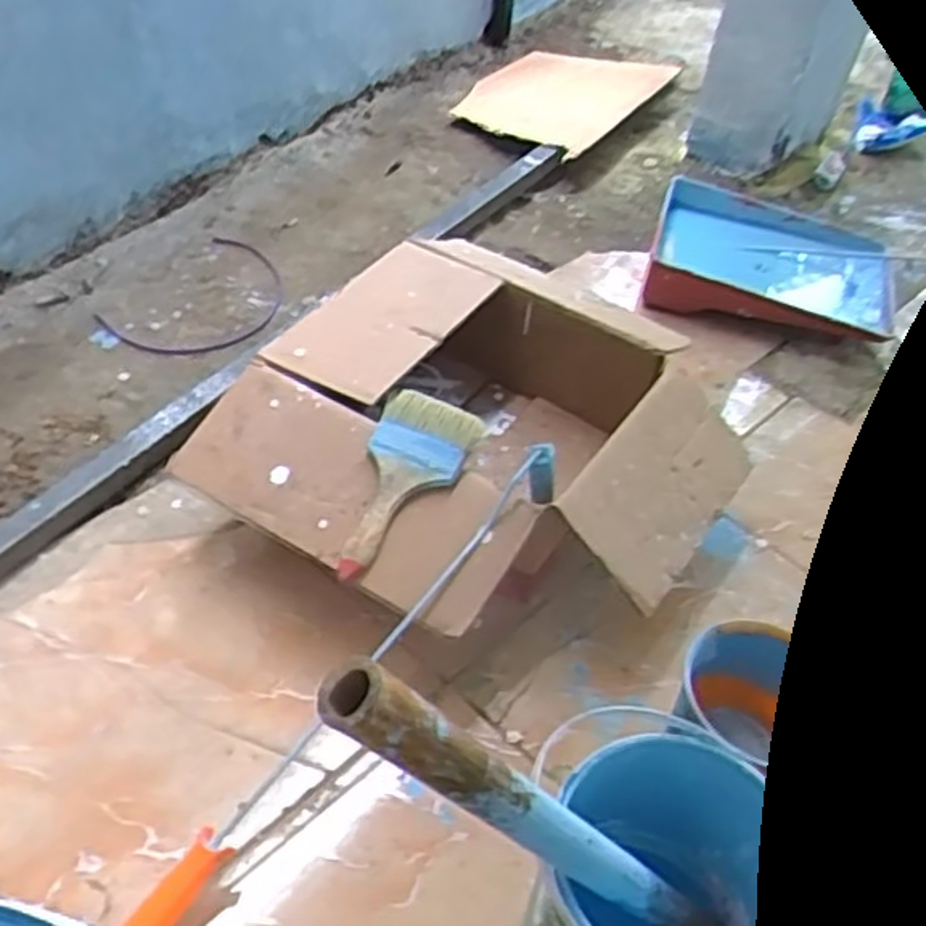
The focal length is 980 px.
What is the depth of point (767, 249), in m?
1.471
